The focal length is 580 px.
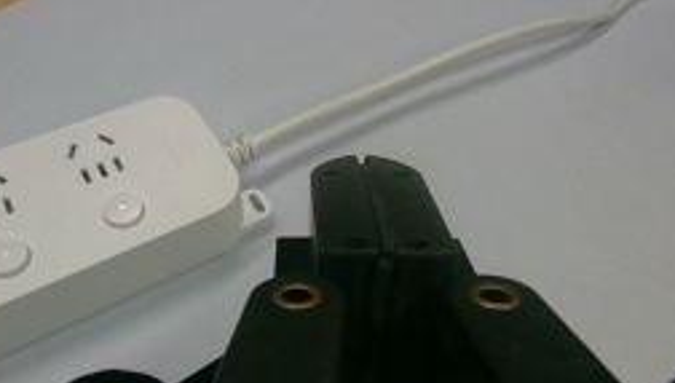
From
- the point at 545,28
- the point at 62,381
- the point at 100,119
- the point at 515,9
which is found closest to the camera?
the point at 62,381

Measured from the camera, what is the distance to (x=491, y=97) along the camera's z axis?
319 millimetres

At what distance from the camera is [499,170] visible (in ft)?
0.945

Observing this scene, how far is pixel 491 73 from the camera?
13.04 inches

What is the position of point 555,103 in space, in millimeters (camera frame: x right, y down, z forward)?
(118, -47, 322)

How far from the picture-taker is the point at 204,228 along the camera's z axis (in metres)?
0.220

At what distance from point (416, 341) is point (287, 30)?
277mm

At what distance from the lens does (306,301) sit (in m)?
0.077

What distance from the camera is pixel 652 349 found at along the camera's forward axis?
0.772ft

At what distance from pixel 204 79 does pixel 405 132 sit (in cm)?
10.8

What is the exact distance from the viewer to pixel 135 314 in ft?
0.730

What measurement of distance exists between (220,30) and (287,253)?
0.860ft

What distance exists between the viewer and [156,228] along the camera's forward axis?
0.685 feet

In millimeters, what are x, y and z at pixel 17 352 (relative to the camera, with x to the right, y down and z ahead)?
(-119, 60, 208)

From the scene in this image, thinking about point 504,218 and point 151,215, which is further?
point 504,218

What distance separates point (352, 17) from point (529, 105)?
0.374ft

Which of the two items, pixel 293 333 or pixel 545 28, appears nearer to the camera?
pixel 293 333

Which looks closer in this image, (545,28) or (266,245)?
(266,245)

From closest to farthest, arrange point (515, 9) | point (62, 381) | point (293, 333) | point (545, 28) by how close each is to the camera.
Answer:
1. point (293, 333)
2. point (62, 381)
3. point (545, 28)
4. point (515, 9)

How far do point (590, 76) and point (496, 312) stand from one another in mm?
302

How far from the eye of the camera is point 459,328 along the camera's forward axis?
0.241 ft

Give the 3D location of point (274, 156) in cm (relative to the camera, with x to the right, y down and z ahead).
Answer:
(-3.0, -1.6, 27.8)

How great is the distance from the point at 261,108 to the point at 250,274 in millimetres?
97
